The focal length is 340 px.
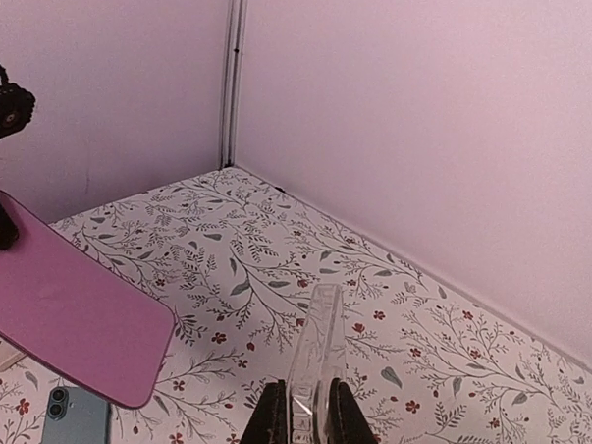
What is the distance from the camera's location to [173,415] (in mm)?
278

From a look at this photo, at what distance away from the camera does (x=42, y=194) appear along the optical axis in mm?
531

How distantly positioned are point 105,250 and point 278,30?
0.526 m

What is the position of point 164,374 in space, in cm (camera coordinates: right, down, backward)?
(-14.2, 16.4, -31.6)

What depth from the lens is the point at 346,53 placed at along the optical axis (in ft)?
1.727

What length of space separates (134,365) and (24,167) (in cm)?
56.2

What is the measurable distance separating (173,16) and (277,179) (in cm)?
42.6

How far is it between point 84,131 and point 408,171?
23.83 inches

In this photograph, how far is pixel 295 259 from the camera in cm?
51.6

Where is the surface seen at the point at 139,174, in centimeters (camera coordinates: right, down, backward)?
(-34.9, -10.7, -69.0)

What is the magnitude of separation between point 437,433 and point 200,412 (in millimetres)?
247

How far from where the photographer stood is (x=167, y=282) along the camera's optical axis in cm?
43.8

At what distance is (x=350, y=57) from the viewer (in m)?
0.523

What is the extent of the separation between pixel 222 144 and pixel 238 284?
0.474m

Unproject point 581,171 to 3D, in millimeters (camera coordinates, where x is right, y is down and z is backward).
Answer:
(379, -69, -329)

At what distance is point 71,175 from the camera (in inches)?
22.24

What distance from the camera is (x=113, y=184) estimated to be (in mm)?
651

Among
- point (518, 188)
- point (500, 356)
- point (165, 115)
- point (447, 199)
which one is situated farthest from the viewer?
point (165, 115)

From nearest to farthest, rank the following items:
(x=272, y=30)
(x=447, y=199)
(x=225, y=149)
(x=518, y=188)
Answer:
1. (x=518, y=188)
2. (x=447, y=199)
3. (x=272, y=30)
4. (x=225, y=149)

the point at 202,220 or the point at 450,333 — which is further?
the point at 202,220

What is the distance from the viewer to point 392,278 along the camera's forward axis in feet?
1.648

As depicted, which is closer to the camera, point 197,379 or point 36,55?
point 197,379
